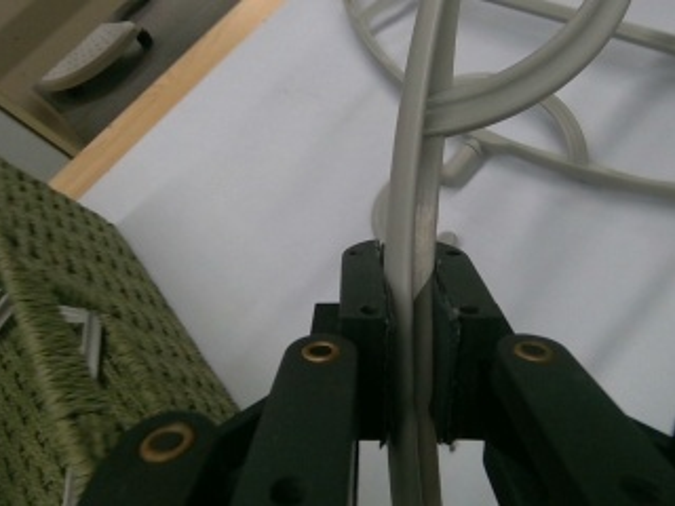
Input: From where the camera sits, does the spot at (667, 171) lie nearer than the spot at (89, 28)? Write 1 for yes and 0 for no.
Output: 1
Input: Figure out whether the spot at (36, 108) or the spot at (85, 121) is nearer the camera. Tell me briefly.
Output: The spot at (36, 108).
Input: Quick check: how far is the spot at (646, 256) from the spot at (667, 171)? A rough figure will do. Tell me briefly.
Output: That's roughly 5 cm.
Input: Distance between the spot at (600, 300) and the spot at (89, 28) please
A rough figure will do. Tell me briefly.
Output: Straight line: 146 cm.
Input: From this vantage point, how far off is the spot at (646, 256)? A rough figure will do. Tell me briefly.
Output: About 22 cm from the camera.
